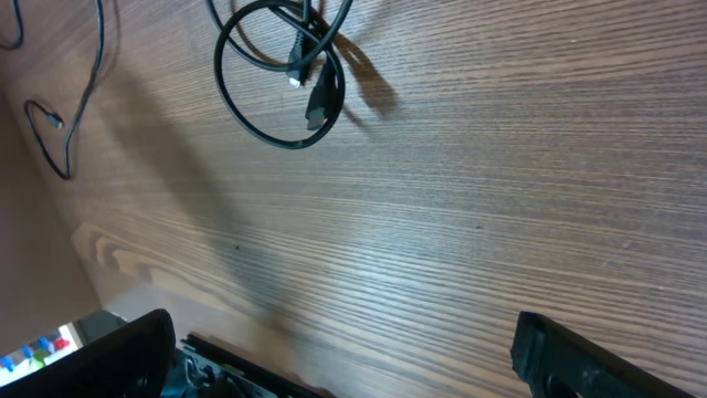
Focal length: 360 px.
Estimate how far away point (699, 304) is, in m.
0.20
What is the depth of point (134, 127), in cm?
46.0
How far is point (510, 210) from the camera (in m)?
0.23
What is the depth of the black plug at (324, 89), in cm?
25.4
